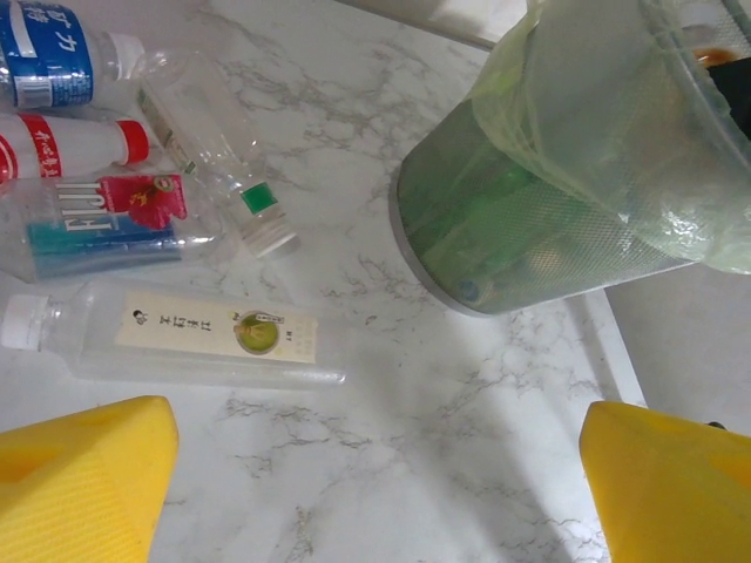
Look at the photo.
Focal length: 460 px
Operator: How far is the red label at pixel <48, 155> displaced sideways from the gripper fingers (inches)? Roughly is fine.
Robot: 8in left
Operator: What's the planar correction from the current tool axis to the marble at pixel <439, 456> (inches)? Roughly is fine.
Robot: 2in right, then 11in down
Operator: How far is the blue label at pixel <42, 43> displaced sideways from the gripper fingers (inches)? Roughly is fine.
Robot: 8in left
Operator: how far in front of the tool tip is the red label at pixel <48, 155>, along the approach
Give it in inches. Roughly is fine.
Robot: About 8in
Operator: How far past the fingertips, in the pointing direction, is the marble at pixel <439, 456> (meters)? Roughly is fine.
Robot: About 0.21m
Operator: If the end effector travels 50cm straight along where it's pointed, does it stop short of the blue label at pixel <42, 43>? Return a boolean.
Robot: False
